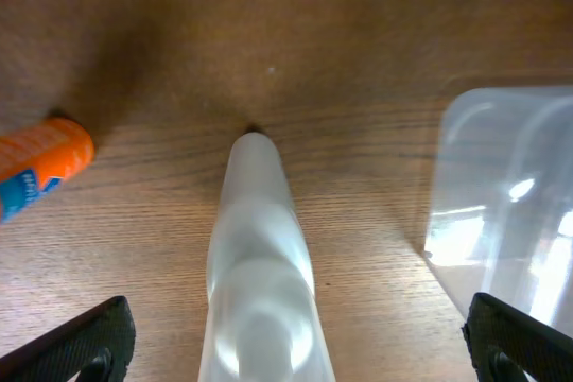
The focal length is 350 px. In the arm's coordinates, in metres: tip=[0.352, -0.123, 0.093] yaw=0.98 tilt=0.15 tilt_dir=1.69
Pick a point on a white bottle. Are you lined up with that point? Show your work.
White bottle: at (284, 348)
Going straight down, the gripper lands at: (281, 188)
Offset right in the image ≈ -0.005 m
Offset up in the image ≈ 0.002 m
Image right, in the arm's axes = (cos(yaw), sin(yaw)) = (cos(0.98), sin(0.98)) = (0.557, 0.830)
Image up, in the arm's axes = (-sin(yaw), cos(yaw)) = (-0.830, 0.557)
Move = offset right × image right + offset up × image up = -0.005 × (0.557, 0.830) + 0.002 × (-0.830, 0.557) = (-0.004, -0.003) m
Target = tip + move = (0.352, -0.123) + (-0.004, -0.003) = (0.348, -0.126) m
Distance to move = √((-0.004)² + (-0.003)²) = 0.005 m
Lined up (within 0.02 m)? 0.005 < 0.02, so yes
